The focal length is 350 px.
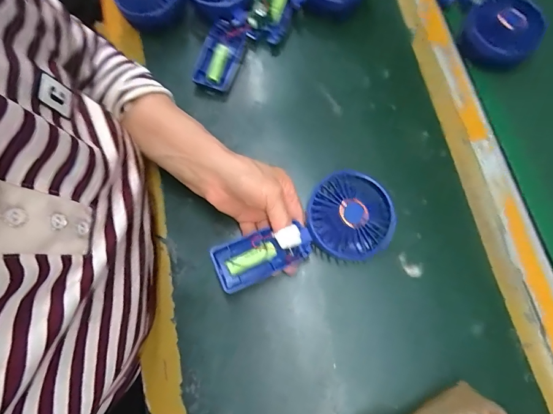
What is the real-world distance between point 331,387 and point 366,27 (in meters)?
0.420

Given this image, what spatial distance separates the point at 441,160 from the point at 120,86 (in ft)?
1.167

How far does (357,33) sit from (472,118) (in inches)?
6.94

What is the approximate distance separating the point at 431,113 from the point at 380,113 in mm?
58

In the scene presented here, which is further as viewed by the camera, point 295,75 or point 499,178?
point 295,75

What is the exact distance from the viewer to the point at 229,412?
1.114 ft

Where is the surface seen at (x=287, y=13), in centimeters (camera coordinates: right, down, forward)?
(1.4, -25.8, 47.0)

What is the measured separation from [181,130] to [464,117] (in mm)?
323

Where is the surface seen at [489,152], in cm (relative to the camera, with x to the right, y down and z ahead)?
(23.9, -6.1, 39.6)

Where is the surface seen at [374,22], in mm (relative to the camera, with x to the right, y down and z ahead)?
(124, -234, 448)

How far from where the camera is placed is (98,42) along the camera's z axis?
1.215 feet

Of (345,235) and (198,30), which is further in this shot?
(198,30)

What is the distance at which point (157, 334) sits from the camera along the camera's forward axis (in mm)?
362

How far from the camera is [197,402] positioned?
0.342 metres

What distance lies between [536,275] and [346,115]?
272mm

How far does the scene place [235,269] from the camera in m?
0.335

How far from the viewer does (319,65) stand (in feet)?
1.469

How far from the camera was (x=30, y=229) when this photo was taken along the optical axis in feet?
0.706

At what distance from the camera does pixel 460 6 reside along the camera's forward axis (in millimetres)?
465

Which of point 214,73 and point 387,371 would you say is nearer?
point 387,371

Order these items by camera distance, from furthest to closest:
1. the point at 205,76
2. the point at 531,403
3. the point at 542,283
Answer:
the point at 205,76 > the point at 542,283 > the point at 531,403

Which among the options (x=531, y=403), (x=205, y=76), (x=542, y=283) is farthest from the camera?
(x=205, y=76)

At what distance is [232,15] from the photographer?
1.454ft
